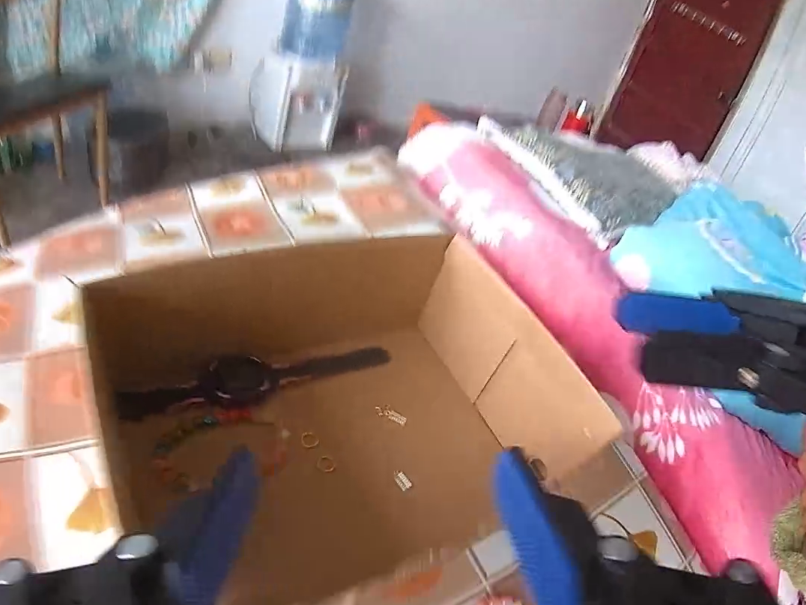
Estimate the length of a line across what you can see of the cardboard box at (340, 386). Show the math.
Actual size ≈ 23.5 cm
Edges: (293, 246), (401, 568)
Apparent size = √((401 - 293)² + (568 - 246)²) = 340 px
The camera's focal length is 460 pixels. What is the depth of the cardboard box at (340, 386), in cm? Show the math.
Distance = focal length × actual size / apparent size = 460 × 23.5 / 340 = 31.8 cm
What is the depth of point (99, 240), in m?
0.435
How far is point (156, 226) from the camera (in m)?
0.471
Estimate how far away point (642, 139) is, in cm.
239.1
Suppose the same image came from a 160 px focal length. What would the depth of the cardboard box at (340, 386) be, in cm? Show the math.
Distance = focal length × actual size / apparent size = 160 × 23.5 / 340 = 11.1 cm
